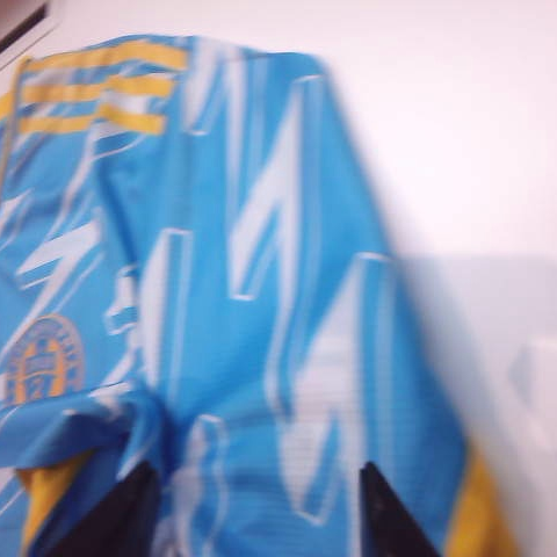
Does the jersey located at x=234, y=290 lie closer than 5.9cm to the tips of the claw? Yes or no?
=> no
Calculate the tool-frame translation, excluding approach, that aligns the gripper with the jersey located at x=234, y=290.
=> 2.7cm left / 4.5cm down
